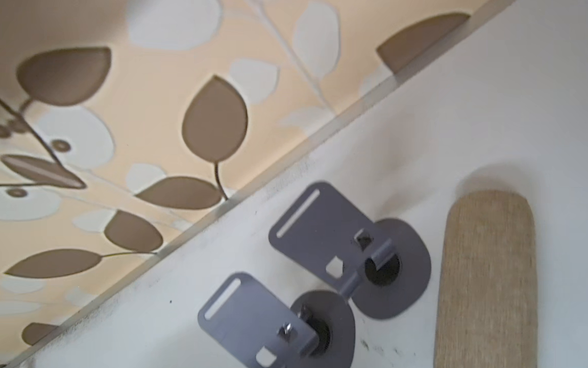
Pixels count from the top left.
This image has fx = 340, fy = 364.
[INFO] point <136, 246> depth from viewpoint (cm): 52
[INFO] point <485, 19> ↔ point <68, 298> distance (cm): 69
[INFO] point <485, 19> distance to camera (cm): 35
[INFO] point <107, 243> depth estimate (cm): 51
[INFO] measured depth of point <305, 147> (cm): 43
